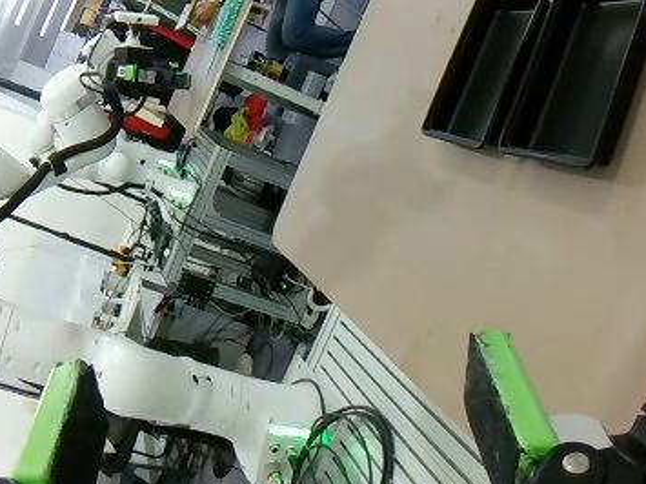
hey which is further back, the surface at 486,272 or the surface at 292,401
=> The surface at 292,401
Distance, the surface at 279,288 to the surface at 292,401? Roughly is fine.
=> Around 74 inches
is the camera less than 62 inches away from the surface at 279,288
Reply YES or NO.
=> NO
What distance separates the surface at 217,403 from the camera? Roughly is fine.
=> Around 40 inches
Could you estimate how far the surface at 211,368 is from the camera? Roughly is fine.
=> Around 42 inches
